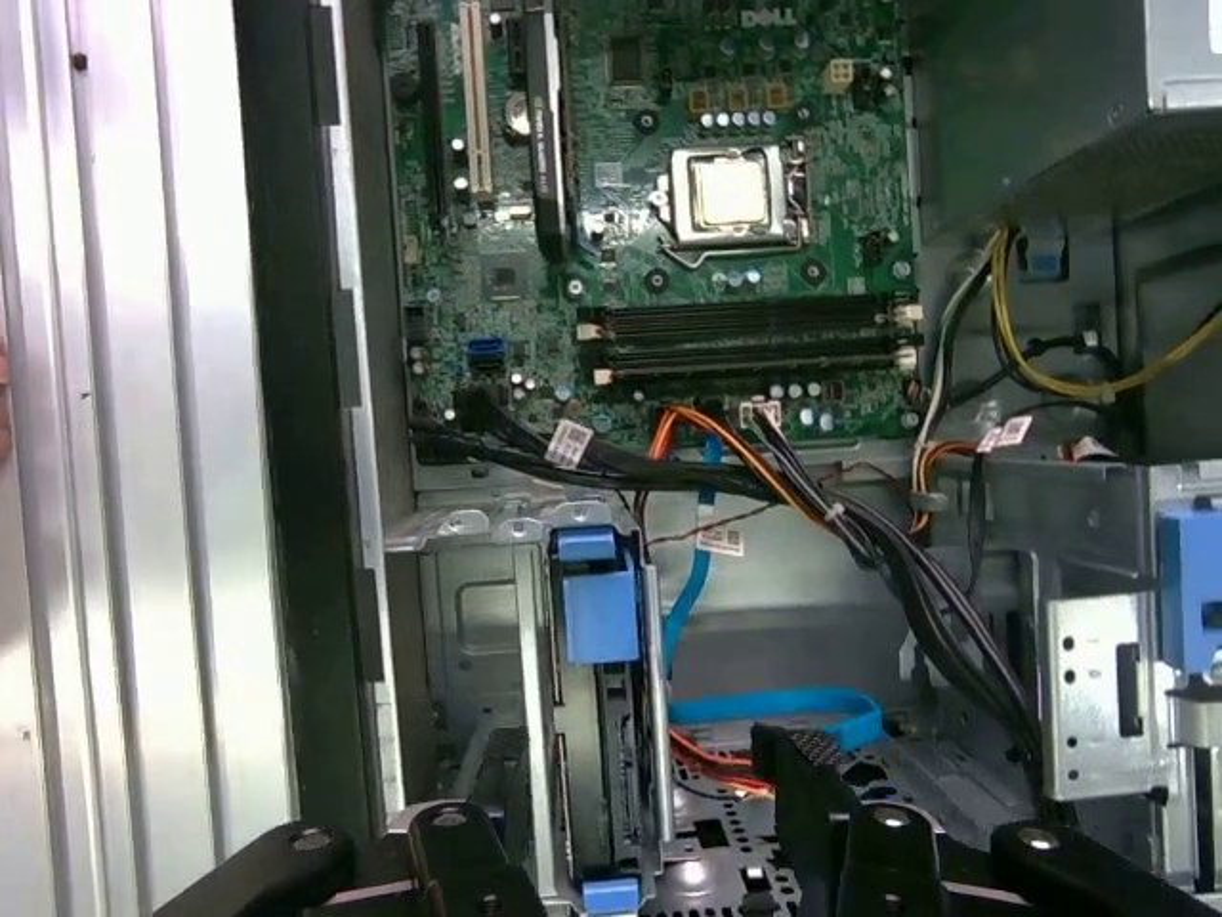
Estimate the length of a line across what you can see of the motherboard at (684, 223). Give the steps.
Actual size ≈ 24.6 cm
Opposite edges: (400, 223), (911, 223)
Apparent size = 911 − 400 = 511 px
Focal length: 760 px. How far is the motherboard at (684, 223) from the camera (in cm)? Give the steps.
Distance = focal length × actual size / apparent size = 760 × 24.6 / 511 = 36.6 cm
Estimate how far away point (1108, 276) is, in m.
0.380
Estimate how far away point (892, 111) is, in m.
0.364
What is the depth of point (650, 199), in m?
0.360
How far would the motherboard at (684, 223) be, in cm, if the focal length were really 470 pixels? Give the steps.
Distance = focal length × actual size / apparent size = 470 × 24.6 / 511 = 22.6 cm
